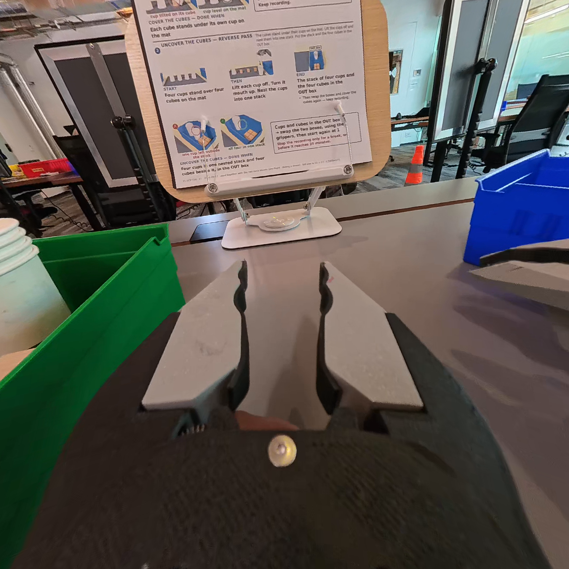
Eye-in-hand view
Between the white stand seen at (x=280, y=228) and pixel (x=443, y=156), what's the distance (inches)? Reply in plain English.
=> A string stretched from the white stand seen at (x=280, y=228) to pixel (x=443, y=156) would measure 115.7 in.
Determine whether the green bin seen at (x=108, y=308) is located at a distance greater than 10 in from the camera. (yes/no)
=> No.
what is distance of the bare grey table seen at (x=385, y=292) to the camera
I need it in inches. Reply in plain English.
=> The z-distance from the camera to the bare grey table seen at (x=385, y=292) is 11.0 in.
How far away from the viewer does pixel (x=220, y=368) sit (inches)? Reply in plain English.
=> Looking through the camera, pixel (x=220, y=368) is about 2.8 in away.
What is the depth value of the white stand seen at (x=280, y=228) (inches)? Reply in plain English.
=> The depth of the white stand seen at (x=280, y=228) is 18.3 in.
